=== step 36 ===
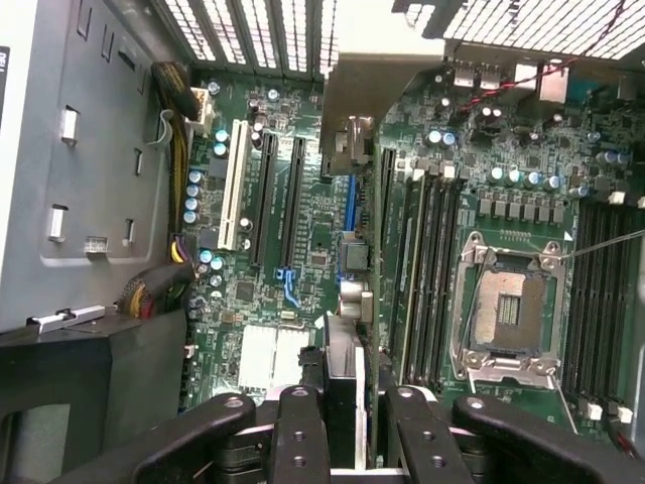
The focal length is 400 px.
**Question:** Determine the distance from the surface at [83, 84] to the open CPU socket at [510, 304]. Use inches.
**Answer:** 10.8 in

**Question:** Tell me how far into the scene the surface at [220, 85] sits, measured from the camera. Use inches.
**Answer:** 10.8 in

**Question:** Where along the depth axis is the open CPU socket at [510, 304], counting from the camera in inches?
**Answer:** 10.8 in

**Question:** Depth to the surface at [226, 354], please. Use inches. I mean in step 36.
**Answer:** 10.6 in

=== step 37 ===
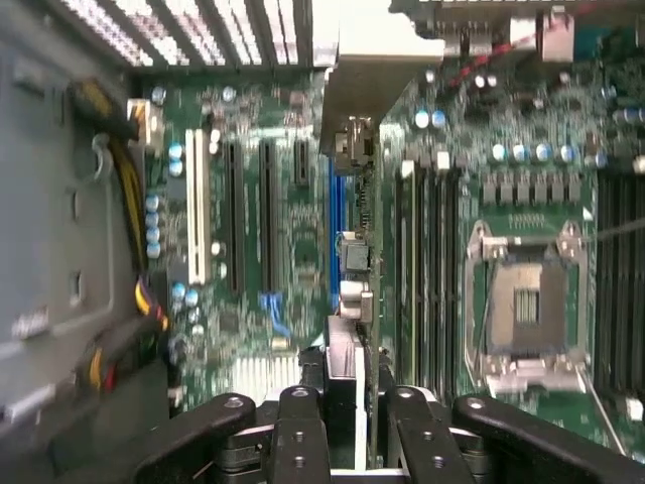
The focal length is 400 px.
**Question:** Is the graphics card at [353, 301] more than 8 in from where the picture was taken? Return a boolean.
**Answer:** False

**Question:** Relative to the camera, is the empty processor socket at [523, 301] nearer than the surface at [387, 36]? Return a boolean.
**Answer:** False

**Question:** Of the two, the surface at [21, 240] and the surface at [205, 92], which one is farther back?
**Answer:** The surface at [205, 92]

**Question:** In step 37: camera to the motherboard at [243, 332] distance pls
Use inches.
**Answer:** 9.5 in

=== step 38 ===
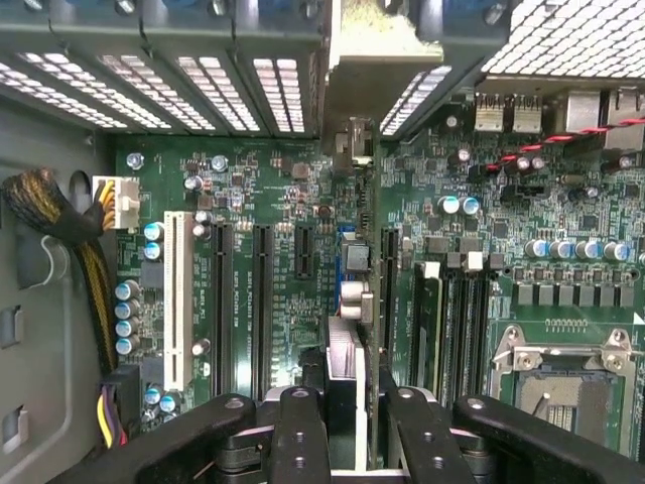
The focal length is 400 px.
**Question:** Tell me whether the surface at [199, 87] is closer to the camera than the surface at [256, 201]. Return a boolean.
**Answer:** True

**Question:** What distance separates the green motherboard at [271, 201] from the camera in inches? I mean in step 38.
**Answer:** 7.8 in

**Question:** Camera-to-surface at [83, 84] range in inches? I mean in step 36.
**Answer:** 6.2 in

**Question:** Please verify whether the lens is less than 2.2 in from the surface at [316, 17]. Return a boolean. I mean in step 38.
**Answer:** False

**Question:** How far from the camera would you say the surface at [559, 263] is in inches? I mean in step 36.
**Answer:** 10.8 in

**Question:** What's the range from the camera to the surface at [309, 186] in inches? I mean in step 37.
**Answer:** 9.4 in

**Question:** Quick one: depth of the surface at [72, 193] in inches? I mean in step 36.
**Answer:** 6.3 in

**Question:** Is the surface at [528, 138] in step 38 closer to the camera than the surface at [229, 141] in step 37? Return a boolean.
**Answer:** True

